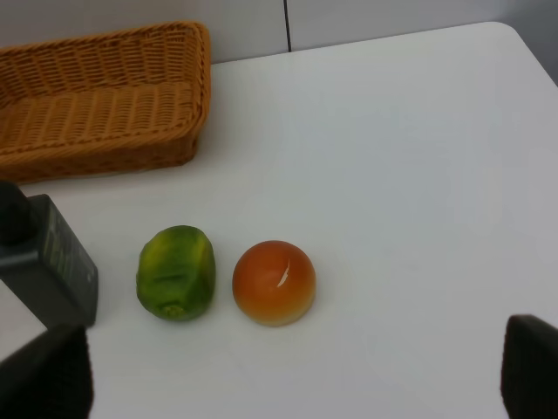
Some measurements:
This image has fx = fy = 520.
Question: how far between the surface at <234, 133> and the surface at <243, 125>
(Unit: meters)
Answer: 0.017

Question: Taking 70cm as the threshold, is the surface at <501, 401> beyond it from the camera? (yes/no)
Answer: no

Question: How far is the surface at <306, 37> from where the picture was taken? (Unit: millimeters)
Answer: 665

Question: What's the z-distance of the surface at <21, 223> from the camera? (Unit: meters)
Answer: 0.343

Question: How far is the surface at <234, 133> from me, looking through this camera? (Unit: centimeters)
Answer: 57.7

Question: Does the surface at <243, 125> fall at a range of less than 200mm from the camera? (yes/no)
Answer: no

